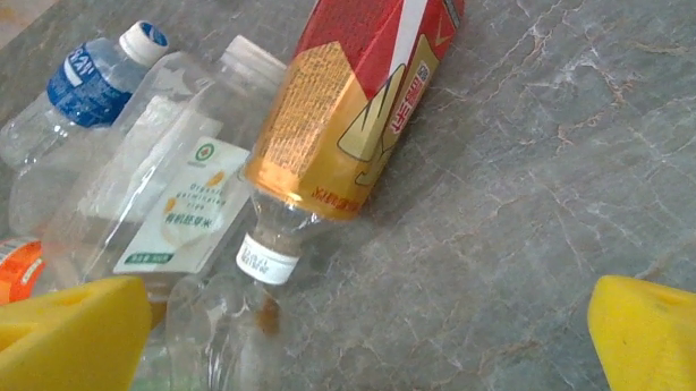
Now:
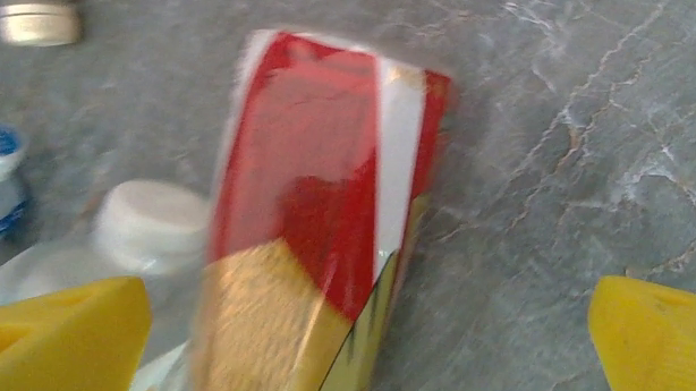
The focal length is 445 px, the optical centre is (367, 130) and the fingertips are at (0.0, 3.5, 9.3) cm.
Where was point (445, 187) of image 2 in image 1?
[449, 75]
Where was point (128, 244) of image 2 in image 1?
[242, 59]
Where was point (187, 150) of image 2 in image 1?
[279, 55]
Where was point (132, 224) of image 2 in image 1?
[247, 49]
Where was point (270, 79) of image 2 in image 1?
out of view
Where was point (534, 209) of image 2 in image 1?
[504, 88]
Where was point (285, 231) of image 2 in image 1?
[340, 37]
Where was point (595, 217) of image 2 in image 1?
[543, 92]
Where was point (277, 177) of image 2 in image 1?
[343, 7]
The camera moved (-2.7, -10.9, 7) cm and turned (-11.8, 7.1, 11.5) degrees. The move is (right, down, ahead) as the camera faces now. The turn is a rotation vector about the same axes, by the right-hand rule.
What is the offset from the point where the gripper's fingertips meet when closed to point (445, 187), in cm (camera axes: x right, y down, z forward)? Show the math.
In image 1: (449, 75)
Lens distortion: small
With the camera's turn undone = (449, 75) rotated by (11.8, -7.1, -11.5) degrees = (373, -31)
Parallax in y = -31 − 187 = -218 px
Pixels from centre = -31 − 130 = -161 px
Depth = (focal length × move down − pixels from centre × move ahead) / parallax = (445 × (-10.9) − (-161) × 7) / (-218) = (-4850.5 − (-1127)) / (-218) = -3723.5 / (-218) = 17.1 cm
Right of the camera = (x − centre x) × depth / focal length = (445 − 367) × 17.1 / 445 = 3.0 cm
Down from the camera = (y − centre y) × depth / focal length = (187 − 130) × 17.1 / 445 = 2.2 cm
Offset = (right, down, depth) − fingertips = (3.0, 2.2, 17.1) − (0.0, 3.5, 9.3) = (3.0, -1.3, 7.8) cm
If I closed now, would that point be between the fingertips? no
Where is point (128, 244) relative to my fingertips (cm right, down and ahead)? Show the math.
In image 1: (242, 59)
Lens distortion: small
With the camera's turn undone = (242, 59) rotated by (11.8, -7.1, -11.5) degrees = (149, -9)
Parallax in y = -9 − 244 = -253 px
Pixels from centre = -9 − 130 = -139 px
Depth = (focal length × move down − pixels from centre × move ahead) / parallax = (445 × (-10.9) − (-139) × 7) / (-253) = (-4850.5 − (-973)) / (-253) = -3877.5 / (-253) = 15.3 cm
Right of the camera = (x − centre x) × depth / focal length = (128 − 367) × 15.3 / 445 = -8.2 cm
Down from the camera = (y − centre y) × depth / focal length = (244 − 130) × 15.3 / 445 = 3.9 cm
Offset = (right, down, depth) − fingertips = (-8.2, 3.9, 15.3) − (0.0, 3.5, 9.3) = (-8.2, 0.4, 6.0) cm
If I closed now, would that point be between the fingertips? no
